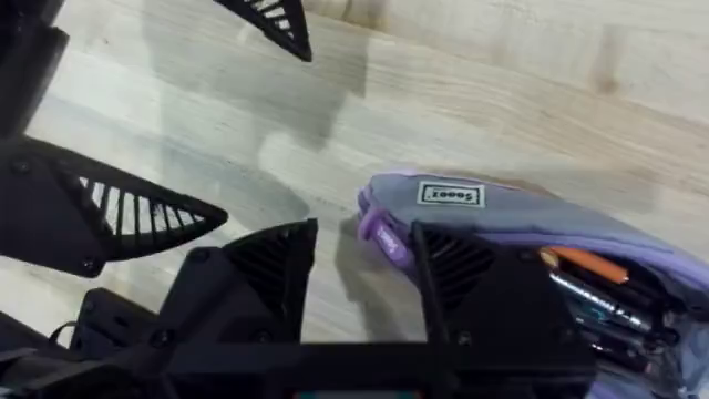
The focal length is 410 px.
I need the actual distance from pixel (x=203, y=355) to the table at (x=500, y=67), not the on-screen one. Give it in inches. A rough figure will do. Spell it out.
Eleven inches.
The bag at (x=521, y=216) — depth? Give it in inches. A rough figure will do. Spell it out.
Nine inches.
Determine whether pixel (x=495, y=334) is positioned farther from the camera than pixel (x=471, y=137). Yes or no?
No.
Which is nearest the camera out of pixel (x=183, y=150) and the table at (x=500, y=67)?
The table at (x=500, y=67).
